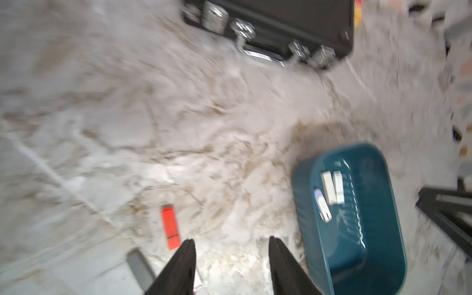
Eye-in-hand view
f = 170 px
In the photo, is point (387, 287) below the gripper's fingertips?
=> Yes.
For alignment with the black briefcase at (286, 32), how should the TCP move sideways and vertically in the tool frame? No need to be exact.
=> 8cm to the right and 13cm up, then it's aligned.
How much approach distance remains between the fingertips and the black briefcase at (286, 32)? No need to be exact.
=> 25cm in the pointing direction.
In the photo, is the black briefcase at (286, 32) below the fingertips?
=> No.
